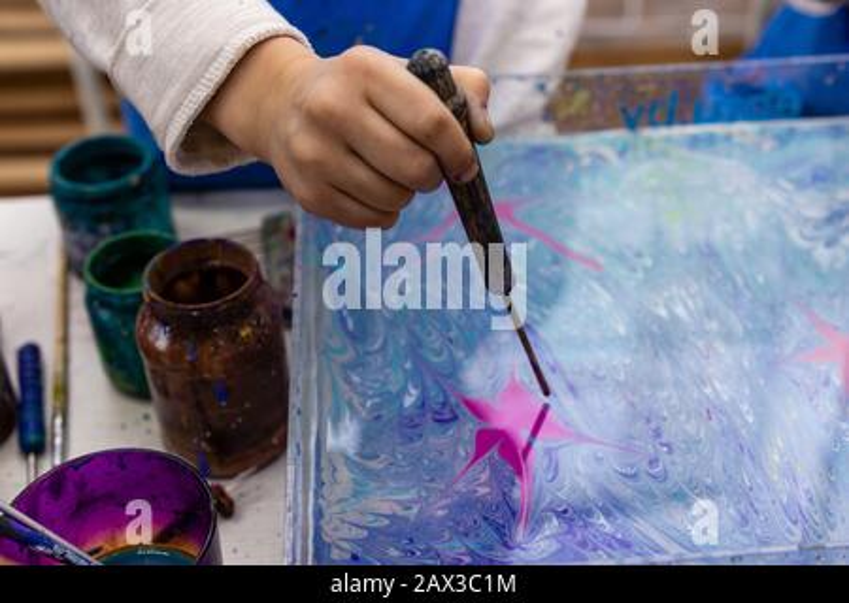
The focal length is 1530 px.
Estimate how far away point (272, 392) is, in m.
0.718
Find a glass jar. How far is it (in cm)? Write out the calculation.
Location: (216, 357)
Edges: (193, 242), (236, 473)
Size in pixels = √((236 − 193)² + (473 − 242)²) = 235 px
True size ≈ 10.9 cm
Distance = focal length × true size / size in pixels = 1530 × 10.9 / 235 = 71.0 cm
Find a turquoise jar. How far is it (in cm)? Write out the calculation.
Location: (121, 304)
Edges: (117, 389), (123, 234)
Size in pixels = √((123 − 117)² + (389 − 234)²) = 155 px
True size ≈ 7.7 cm
Distance = focal length × true size / size in pixels = 1530 × 7.7 / 155 = 76.0 cm
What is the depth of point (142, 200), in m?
0.817
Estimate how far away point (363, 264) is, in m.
0.780
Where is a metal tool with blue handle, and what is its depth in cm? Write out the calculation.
Location: (31, 407)
Edges: (29, 343), (31, 481)
Size in pixels = √((31 − 29)² + (481 − 343)²) = 138 px
True size ≈ 6.8 cm
Distance = focal length × true size / size in pixels = 1530 × 6.8 / 138 = 75.4 cm
